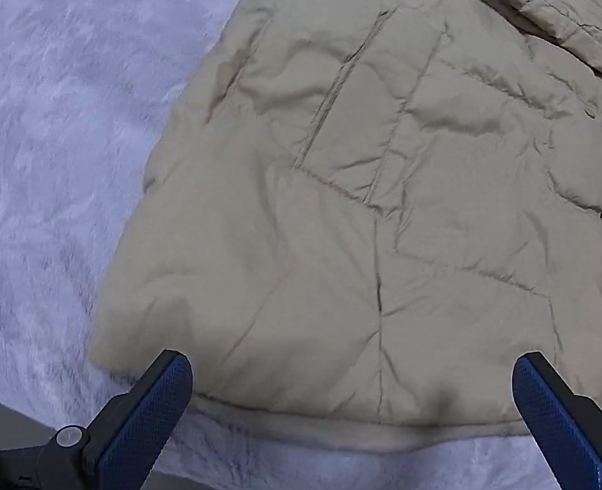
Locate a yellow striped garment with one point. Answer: no yellow striped garment in view
